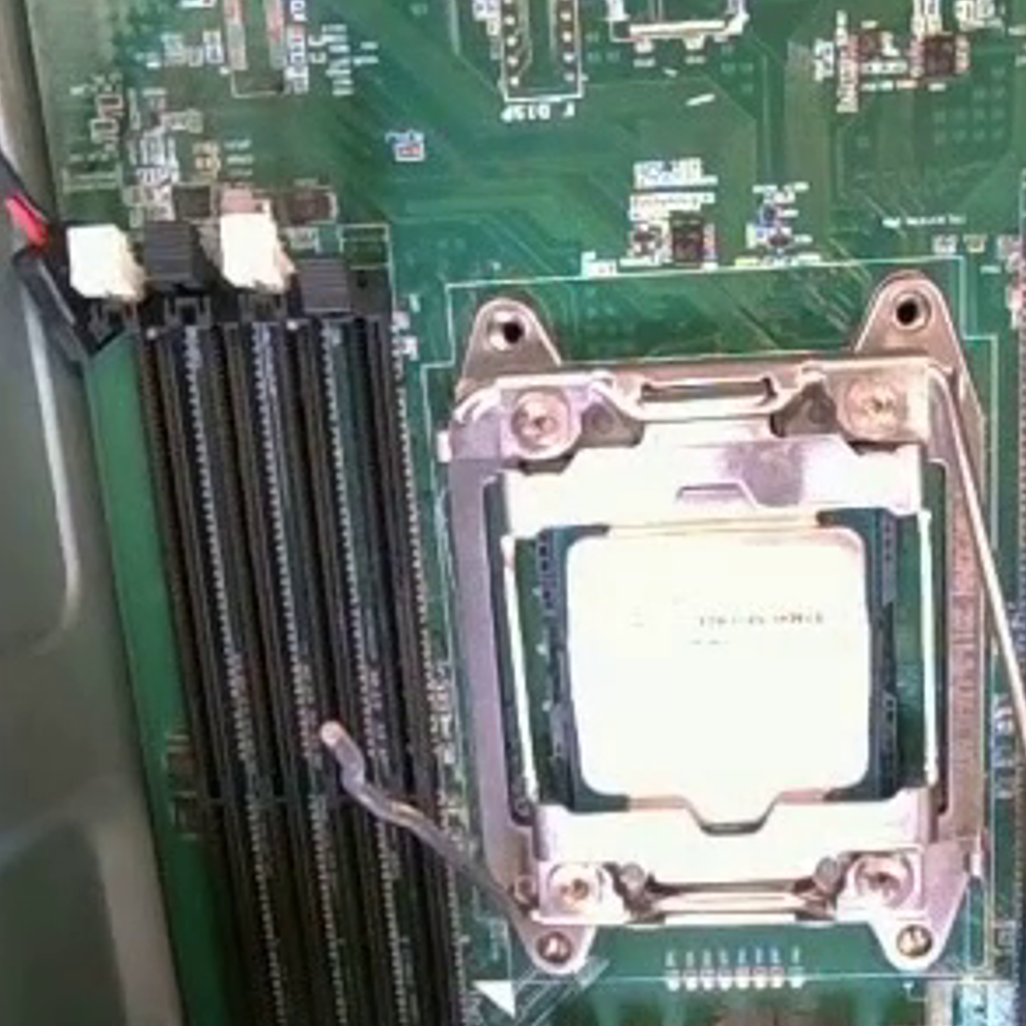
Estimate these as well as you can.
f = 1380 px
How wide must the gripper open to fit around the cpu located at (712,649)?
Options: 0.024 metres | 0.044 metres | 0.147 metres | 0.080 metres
0.044 metres
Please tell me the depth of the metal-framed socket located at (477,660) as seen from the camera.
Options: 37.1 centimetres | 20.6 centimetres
20.6 centimetres
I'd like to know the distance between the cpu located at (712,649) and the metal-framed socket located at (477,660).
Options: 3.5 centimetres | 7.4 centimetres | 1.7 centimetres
3.5 centimetres
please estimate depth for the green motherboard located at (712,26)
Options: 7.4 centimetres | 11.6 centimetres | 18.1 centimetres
18.1 centimetres
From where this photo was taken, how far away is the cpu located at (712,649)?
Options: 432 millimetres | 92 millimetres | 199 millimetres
199 millimetres
